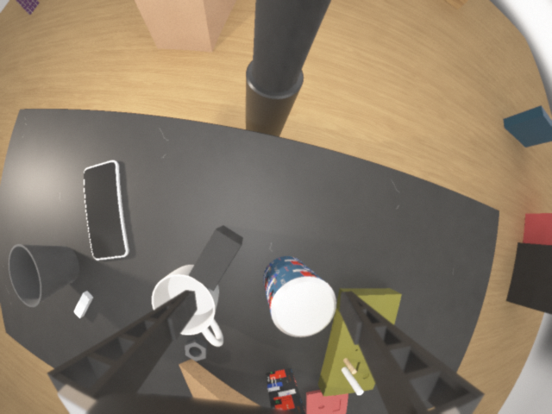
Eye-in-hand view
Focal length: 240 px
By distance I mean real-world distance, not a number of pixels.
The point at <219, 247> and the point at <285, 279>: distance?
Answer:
7.8 cm
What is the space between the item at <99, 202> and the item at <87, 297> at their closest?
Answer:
6.7 cm
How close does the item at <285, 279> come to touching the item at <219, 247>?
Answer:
4.9 cm
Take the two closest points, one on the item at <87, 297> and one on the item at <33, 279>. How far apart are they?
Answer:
2.8 cm
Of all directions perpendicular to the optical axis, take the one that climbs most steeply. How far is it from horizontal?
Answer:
7°
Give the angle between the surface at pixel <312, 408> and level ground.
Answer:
0°
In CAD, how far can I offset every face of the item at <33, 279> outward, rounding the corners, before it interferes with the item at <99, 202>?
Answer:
4.2 cm
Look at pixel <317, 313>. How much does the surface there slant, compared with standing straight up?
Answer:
90°
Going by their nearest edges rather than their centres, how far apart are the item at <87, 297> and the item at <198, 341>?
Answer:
17.8 cm
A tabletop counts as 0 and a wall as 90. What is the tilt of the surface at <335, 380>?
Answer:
0°
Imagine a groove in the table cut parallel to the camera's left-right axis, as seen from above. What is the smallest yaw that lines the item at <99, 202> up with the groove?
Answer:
80°
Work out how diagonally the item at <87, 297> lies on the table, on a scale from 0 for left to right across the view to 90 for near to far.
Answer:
51°
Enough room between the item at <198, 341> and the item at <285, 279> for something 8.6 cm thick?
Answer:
Yep
